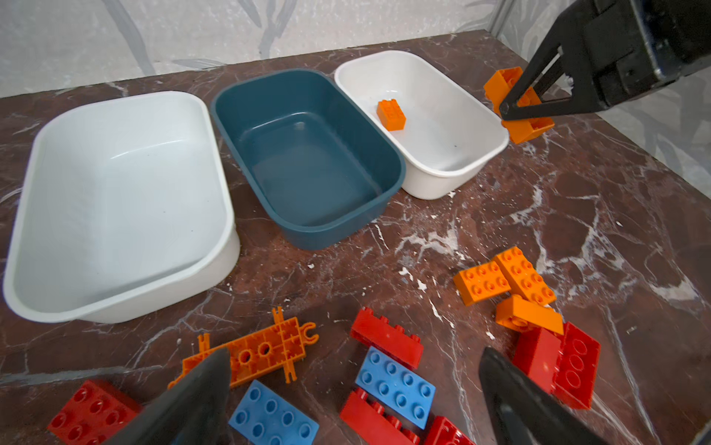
Input: Relative to the glossy studded orange brick seen at <480, 282>, is steering to the left a move away from or toward it?
Output: Away from
Input: On a mirror-reversed display of this view, which side of the blue brick seen at <265, 418> would the glossy studded orange brick seen at <480, 282> show up on, right or left?
Output: Left
Input: Suppose the image is rotated 180 degrees. Which of the glossy studded orange brick seen at <480, 282> or the blue brick seen at <265, 418> would end up nearer the top edge?
Output: The blue brick
